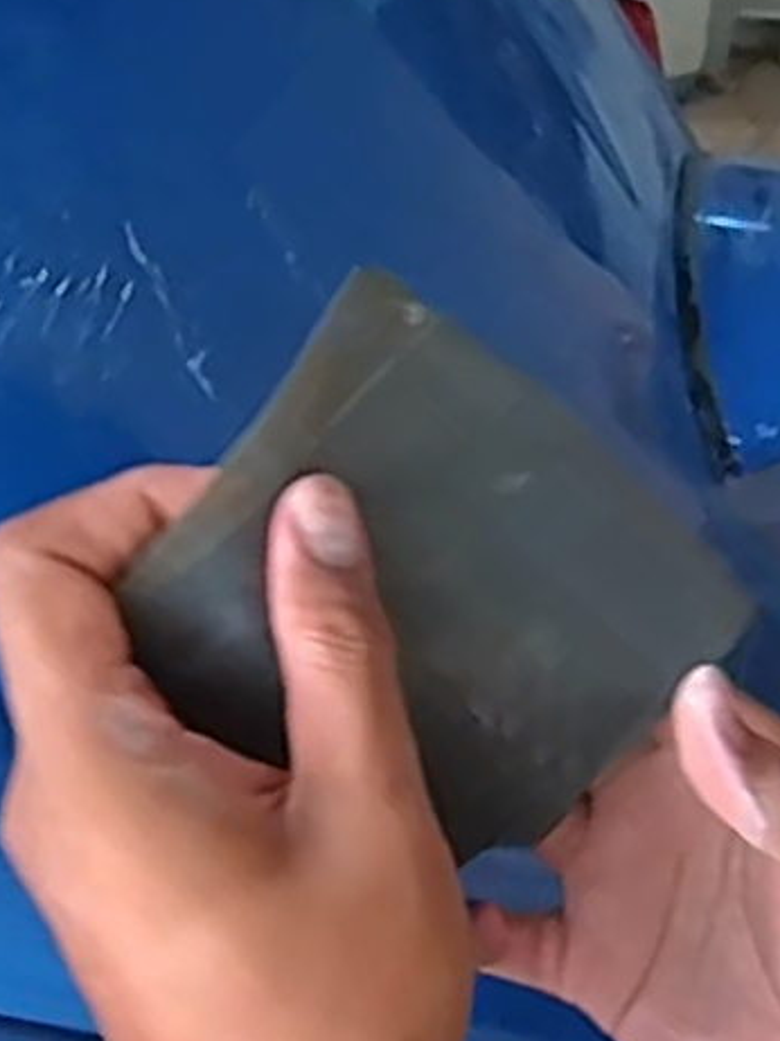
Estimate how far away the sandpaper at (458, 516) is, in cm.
32.9
